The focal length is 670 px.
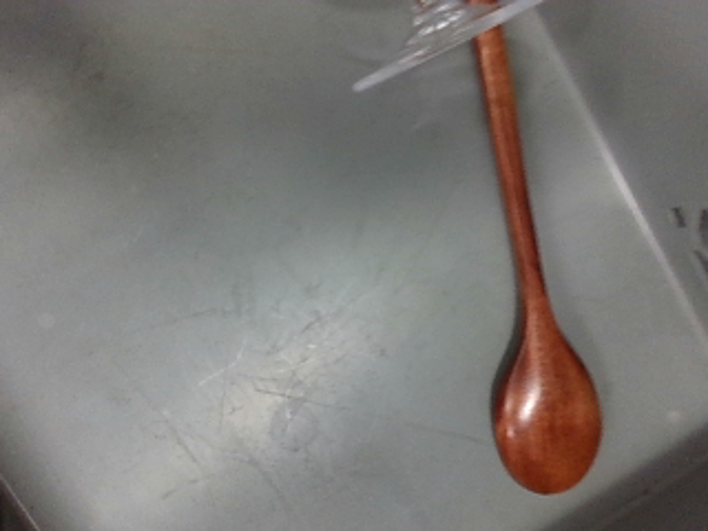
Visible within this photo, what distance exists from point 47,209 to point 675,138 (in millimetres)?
213

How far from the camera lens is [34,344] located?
0.779 ft

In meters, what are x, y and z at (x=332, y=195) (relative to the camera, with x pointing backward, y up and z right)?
(-0.247, 0.025, -0.012)

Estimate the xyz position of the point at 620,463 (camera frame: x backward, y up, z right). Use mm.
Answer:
(-269, -79, 101)

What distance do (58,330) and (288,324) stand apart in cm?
8.0

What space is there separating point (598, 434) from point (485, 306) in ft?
0.213

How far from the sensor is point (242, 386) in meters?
0.247

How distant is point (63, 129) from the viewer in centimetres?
23.4

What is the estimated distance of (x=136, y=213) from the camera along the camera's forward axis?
0.783 feet

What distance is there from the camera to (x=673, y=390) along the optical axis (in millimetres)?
270

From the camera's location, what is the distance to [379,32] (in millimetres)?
246

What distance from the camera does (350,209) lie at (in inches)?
9.79

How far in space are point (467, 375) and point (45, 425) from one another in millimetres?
153

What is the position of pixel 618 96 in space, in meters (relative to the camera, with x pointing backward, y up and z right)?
(-0.237, 0.059, 0.088)

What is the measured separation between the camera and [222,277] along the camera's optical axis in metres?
0.244

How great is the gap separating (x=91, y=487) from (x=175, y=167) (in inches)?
4.64

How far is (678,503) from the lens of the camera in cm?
26.2

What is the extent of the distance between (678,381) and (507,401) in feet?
0.241
